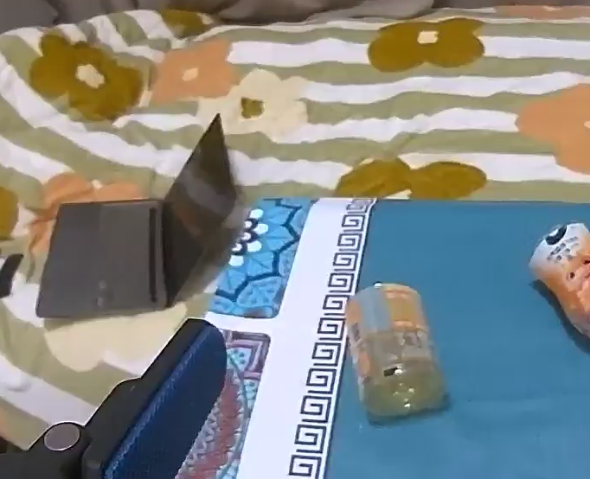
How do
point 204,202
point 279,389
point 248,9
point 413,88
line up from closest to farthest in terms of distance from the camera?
point 279,389
point 204,202
point 413,88
point 248,9

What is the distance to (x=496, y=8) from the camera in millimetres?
1242

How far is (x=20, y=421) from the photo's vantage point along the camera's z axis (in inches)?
28.37

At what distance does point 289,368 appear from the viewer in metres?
0.41

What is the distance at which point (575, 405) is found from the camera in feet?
1.08

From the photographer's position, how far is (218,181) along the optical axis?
0.88m

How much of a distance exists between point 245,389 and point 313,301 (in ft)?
0.33

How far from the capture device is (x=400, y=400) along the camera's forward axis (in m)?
0.35

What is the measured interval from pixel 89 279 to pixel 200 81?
24.02 inches

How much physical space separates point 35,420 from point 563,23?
4.471 feet

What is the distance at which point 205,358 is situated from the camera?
4.38 inches

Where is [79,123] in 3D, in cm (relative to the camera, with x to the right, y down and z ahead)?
(-48.8, -23.6, 109.5)

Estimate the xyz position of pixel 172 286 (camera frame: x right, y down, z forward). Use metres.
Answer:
(-0.188, 0.073, 0.799)

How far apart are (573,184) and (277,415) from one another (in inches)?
23.99

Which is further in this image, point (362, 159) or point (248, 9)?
point (248, 9)

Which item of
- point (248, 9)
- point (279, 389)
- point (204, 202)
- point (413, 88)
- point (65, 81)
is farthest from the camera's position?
point (248, 9)

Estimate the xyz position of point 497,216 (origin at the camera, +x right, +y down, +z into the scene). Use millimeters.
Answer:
(191, -21, 481)

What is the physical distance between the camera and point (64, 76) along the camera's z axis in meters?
1.14

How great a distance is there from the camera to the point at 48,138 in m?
1.05

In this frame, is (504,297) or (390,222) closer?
(504,297)

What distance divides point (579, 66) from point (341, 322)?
86.9 cm

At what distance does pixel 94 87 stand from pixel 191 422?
1.23 m

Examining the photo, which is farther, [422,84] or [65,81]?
[65,81]
